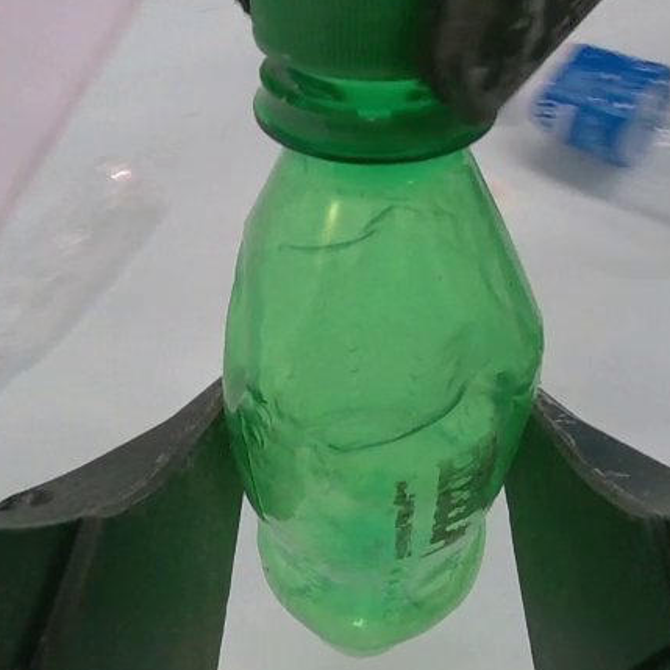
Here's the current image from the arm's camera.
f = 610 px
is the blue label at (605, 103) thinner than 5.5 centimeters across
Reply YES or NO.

NO.

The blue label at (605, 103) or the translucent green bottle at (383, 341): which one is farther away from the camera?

The blue label.

